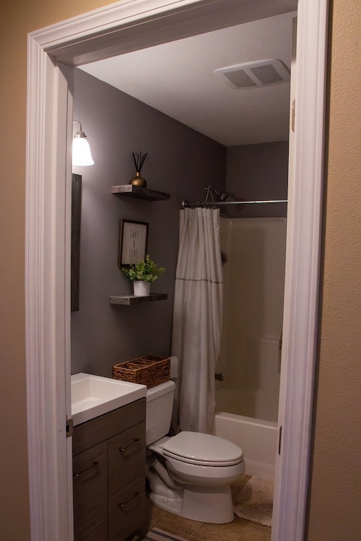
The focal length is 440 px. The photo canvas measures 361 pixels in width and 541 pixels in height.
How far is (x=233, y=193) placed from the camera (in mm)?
4036

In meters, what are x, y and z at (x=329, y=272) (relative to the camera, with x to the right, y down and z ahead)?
(0.30, 0.00, 0.90)

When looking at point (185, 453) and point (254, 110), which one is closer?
point (185, 453)

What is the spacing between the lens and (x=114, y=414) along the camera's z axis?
2067 mm

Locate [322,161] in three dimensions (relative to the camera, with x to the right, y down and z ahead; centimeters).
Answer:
(28, -22, 90)

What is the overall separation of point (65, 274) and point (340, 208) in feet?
2.75

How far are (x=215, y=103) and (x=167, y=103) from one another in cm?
30

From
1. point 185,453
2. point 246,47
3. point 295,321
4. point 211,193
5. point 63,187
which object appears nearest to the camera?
point 295,321

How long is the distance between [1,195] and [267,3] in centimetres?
93

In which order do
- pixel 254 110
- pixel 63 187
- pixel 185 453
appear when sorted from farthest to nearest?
pixel 254 110, pixel 185 453, pixel 63 187

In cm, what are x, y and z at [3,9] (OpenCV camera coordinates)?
(-55, -81, 141)

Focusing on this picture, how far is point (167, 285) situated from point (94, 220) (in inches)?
36.3

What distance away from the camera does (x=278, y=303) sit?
3.78m

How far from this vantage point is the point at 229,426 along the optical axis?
319 centimetres

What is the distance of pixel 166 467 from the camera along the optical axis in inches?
107

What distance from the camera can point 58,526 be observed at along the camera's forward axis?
1.35 m

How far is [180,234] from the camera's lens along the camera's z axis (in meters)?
3.29

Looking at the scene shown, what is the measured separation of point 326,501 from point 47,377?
0.84 metres

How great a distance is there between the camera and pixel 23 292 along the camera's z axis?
4.50ft

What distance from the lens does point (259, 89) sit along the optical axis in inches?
103

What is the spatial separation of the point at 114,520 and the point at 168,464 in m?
0.55

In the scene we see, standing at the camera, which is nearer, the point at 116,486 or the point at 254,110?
the point at 116,486

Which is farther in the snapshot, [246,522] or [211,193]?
[211,193]
